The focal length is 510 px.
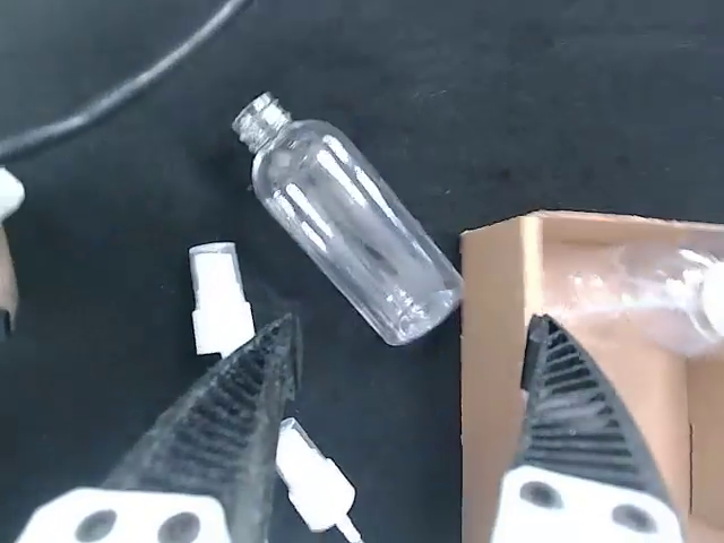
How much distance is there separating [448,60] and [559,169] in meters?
0.085

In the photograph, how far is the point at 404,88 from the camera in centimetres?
25.5

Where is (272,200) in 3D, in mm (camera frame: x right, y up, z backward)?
(-34, 26, -205)

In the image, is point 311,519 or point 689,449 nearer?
point 311,519

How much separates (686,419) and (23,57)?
37.2 centimetres

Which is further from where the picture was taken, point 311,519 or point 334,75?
point 334,75

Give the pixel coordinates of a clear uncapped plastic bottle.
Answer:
[345, 232]

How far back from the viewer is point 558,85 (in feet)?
0.954

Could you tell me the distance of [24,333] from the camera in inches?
7.57

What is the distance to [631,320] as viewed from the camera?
28.3cm

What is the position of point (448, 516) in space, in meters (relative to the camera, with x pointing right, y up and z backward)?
(0.043, -0.117, -0.242)

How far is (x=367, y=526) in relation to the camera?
0.753ft

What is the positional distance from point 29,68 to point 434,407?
22.1 cm

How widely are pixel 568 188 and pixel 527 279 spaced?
11.0 cm

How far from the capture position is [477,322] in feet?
0.759

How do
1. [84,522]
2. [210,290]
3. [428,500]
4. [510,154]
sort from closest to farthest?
[84,522], [210,290], [428,500], [510,154]

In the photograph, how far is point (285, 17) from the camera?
237mm

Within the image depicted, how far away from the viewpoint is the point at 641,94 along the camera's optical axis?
31.2 centimetres
